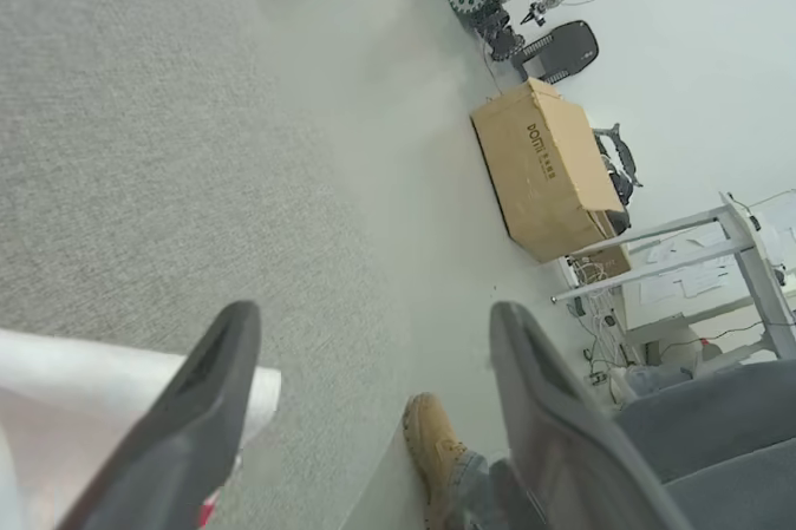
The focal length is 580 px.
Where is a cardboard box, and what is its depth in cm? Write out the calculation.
Pixel: (547, 171)
Edge pixels: (514, 87), (578, 249)
Apparent size = sqrt((578 - 514)**2 + (249 - 87)**2) = 174 px
Physical size ~ 67.1 cm
Depth = focal length * physical size / apparent size = 580 * 67.1 / 174 = 223.7 cm
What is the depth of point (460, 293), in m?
1.635
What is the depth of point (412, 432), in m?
1.016
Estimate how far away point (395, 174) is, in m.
1.653
